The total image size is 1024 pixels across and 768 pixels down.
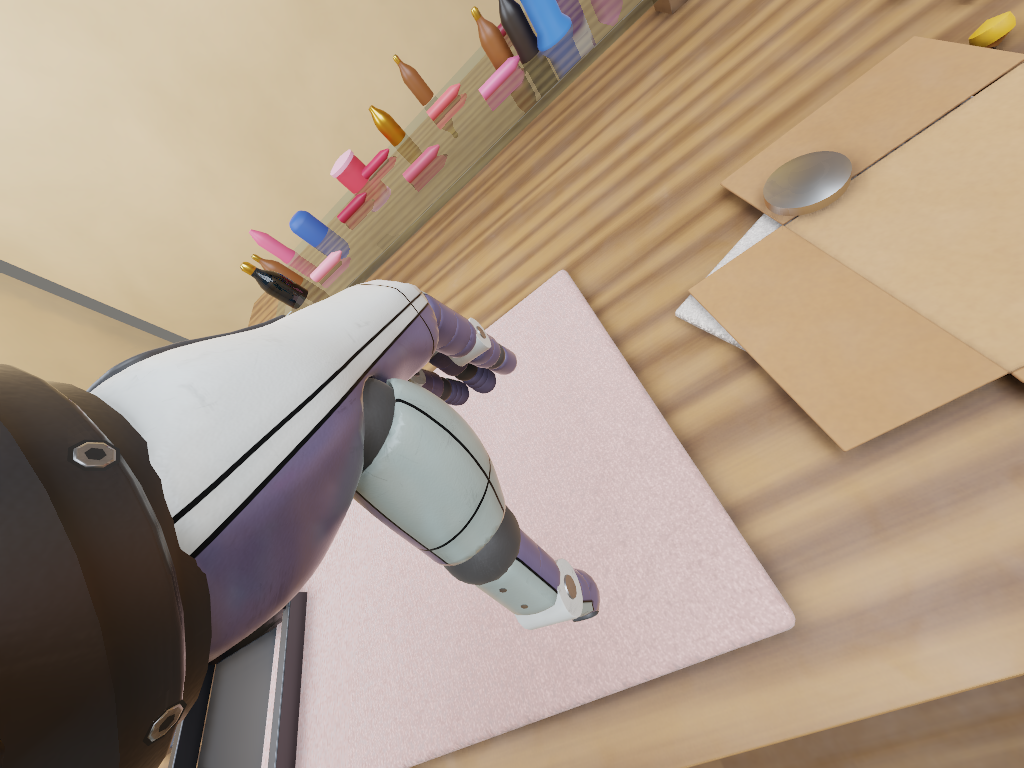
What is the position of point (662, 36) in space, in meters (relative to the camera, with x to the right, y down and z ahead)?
(0.251, -0.581, 0.646)

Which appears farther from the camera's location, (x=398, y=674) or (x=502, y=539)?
(x=398, y=674)

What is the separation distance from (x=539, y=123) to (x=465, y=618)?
849 mm

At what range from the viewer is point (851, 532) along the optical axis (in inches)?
10.43

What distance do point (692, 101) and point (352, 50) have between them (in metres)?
1.09

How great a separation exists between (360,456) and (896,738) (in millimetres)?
1089

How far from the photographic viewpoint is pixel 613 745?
11.48 inches

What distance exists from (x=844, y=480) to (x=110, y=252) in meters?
2.00

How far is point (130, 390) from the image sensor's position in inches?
2.13

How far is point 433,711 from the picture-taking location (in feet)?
1.21

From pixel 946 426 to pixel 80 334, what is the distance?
7.260ft

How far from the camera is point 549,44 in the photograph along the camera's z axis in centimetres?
60.4

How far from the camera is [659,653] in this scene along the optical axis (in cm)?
28.5

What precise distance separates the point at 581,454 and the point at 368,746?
0.37 metres

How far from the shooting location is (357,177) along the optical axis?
87.1 centimetres

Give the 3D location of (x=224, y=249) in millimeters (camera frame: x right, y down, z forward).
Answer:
(-1057, -495, 1423)

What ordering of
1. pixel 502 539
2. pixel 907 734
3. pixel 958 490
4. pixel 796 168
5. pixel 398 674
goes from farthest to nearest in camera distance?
pixel 907 734
pixel 398 674
pixel 796 168
pixel 958 490
pixel 502 539

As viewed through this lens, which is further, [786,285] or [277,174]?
[277,174]

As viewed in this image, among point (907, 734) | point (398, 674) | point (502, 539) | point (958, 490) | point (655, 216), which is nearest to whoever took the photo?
point (502, 539)

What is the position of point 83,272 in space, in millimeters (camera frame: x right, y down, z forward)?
(-1501, -391, 1355)

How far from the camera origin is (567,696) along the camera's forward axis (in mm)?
308

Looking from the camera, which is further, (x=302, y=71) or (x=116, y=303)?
(x=116, y=303)

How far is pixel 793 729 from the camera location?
243 millimetres
